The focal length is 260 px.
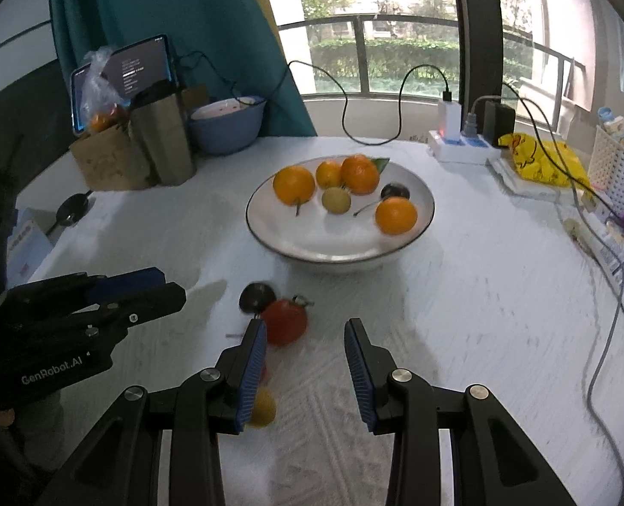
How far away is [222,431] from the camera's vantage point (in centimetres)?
6.3

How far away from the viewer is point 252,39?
12.38 inches

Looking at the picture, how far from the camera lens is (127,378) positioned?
0.512 ft

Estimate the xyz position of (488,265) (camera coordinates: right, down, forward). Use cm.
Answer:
(15.4, 1.0, 19.3)

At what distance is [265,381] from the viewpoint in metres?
0.154

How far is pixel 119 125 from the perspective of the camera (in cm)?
29.3

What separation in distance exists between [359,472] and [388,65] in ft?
6.679

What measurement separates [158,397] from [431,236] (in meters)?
0.236

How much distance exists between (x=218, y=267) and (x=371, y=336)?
0.494 ft

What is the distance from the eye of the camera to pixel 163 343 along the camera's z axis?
0.180m

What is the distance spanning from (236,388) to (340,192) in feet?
0.683

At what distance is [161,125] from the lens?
0.300 metres

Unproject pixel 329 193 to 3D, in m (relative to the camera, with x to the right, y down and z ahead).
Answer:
(0.017, -0.057, 0.249)

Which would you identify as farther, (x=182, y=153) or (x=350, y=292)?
(x=182, y=153)

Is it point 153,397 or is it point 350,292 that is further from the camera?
point 350,292

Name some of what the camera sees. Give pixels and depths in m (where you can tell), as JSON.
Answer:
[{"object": "window", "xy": [394, 49]}, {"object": "red tomato", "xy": [284, 321], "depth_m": 0.159}, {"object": "yellow fruit", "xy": [262, 408], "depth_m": 0.126}, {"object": "white plate", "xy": [423, 220], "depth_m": 0.210}, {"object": "dark plum", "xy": [257, 296], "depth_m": 0.181}]

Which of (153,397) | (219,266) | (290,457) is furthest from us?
(219,266)

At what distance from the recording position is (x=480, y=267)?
19.3 cm
